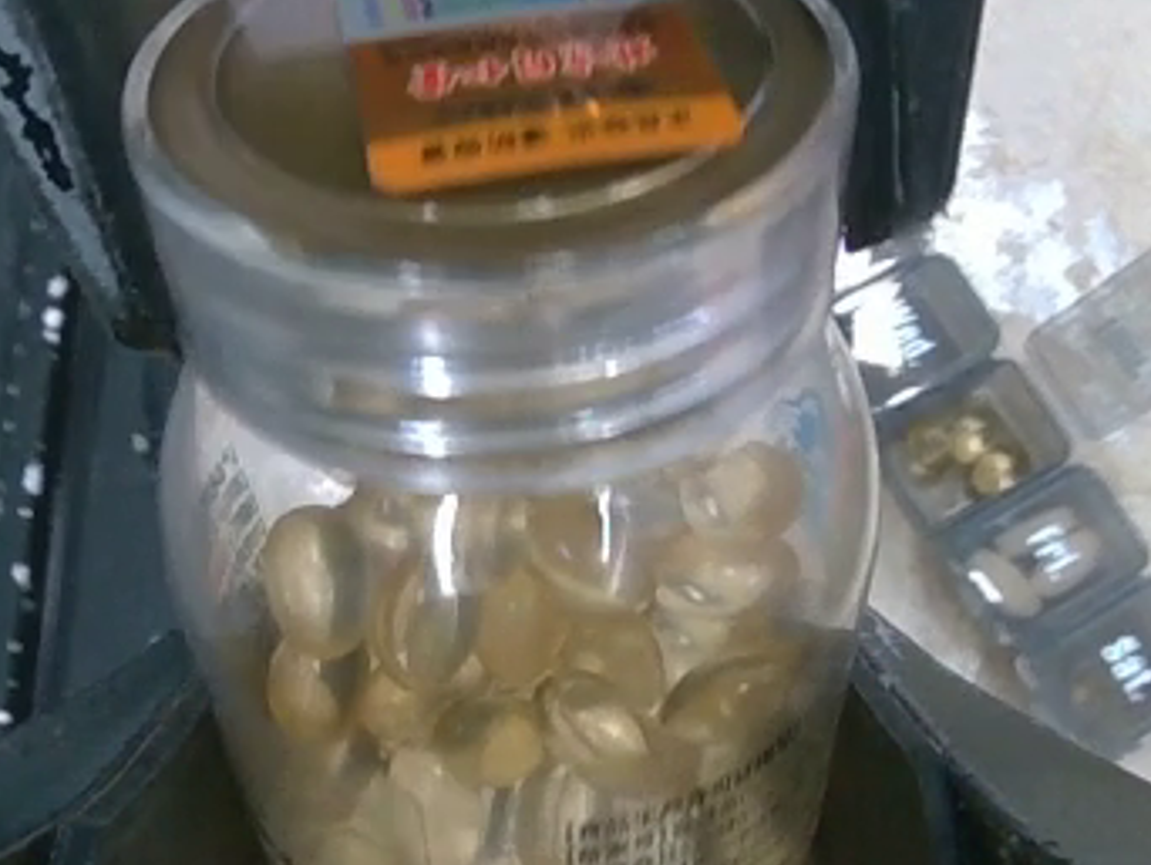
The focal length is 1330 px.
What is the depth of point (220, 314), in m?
0.068
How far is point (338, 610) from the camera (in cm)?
8.1
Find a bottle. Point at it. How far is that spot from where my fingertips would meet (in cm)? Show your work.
Where the fingertips would meet: pixel (545, 594), depth: about 14.9 cm
Bottle: pixel (519, 449), depth: about 6.9 cm
Forward = object depth - fingertip depth = 6.9 - 14.9 = -8.0 cm
Right of the fingertips: about -0.1 cm
Down from the fingertips: about -1.7 cm
Total distance = sqrt(forward^2 + right^2 + down^2) = sqrt((-8.0)^2 + (-0.1)^2 + (-1.7)^2) = 8.2 cm
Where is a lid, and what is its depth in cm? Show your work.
Position in the image: (489, 169)
Edges: (146, 196), (836, 196)
Apparent size = 836 - 146 = 690 px
Actual size: about 3.5 cm
Distance from the camera = focal length * actual size / apparent size = 1330 * 3.5 / 690 = 6.7 cm
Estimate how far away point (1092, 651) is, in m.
0.279
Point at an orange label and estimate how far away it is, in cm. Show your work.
Position in the image: (573, 92)
Edges: (363, 122), (716, 68)
Apparent size = sqrt((716 - 363)^2 + (122 - 68)^2) = 357 px
Actual size: about 1.8 cm
Distance from the camera = focal length * actual size / apparent size = 1330 * 1.8 / 357 = 6.7 cm
